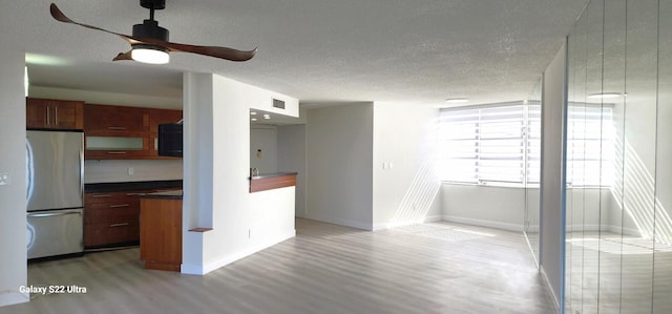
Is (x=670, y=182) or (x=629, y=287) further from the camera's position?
(x=629, y=287)

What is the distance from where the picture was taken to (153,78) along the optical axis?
4.88 m

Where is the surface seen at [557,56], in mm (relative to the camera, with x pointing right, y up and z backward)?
(1961, 895, -3506)

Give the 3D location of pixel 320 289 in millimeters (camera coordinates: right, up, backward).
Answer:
(-151, -1308, -3906)

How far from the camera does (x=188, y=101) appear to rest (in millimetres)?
4539

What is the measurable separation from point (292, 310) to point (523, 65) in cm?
327

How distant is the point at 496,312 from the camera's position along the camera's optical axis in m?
3.34

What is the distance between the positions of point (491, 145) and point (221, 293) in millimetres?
5474

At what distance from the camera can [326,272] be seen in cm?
446

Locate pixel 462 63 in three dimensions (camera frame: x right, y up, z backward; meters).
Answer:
(1.27, 0.94, -3.95)

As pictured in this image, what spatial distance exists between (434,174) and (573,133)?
5.19 meters

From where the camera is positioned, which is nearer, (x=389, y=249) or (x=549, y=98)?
(x=549, y=98)

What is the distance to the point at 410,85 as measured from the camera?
17.2ft

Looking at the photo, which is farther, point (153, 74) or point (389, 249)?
point (389, 249)

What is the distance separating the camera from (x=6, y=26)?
2.87 metres

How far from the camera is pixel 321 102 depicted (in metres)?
6.97

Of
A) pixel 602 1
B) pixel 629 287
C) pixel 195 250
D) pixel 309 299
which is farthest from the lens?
pixel 195 250

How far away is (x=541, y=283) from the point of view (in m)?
4.12

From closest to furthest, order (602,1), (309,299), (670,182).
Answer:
(670,182), (602,1), (309,299)

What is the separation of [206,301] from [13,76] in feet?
8.85

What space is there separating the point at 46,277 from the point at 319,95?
4102 millimetres

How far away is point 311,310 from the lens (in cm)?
339

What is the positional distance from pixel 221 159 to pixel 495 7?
3.42 m
